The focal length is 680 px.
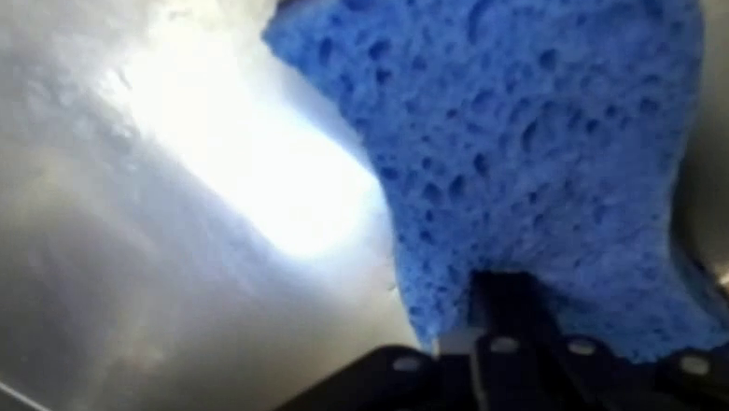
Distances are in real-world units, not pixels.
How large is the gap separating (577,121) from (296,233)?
73 millimetres

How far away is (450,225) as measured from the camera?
0.508 feet

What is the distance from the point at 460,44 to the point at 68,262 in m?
0.114

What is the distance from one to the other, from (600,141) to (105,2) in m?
0.107

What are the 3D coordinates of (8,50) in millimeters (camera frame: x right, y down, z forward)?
(-75, -32, 148)

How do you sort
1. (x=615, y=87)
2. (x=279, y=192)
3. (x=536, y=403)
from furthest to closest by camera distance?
(x=279, y=192) > (x=615, y=87) > (x=536, y=403)

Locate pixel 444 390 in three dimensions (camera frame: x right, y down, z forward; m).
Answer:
(0.014, 0.033, 0.120)

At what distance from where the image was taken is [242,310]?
0.187 meters

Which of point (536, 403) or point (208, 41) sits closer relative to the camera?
point (536, 403)

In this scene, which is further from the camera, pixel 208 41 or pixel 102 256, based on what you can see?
pixel 102 256

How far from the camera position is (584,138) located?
14.6 cm

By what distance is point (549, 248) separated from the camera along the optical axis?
0.517 ft

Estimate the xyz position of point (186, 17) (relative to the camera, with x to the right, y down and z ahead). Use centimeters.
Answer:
(-3.7, -3.9, 14.4)

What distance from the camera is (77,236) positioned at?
6.85 inches

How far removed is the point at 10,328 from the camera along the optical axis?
7.50 inches

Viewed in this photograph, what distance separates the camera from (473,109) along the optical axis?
5.63 inches

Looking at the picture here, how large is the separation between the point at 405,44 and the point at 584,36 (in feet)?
0.116

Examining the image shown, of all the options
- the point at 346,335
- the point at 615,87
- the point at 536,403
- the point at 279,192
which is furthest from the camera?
the point at 346,335

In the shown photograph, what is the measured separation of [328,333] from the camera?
19.2cm

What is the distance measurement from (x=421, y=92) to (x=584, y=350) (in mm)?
60

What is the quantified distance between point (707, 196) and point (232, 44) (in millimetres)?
117

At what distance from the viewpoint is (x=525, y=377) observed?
0.370ft

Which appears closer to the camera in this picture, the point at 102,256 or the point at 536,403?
the point at 536,403
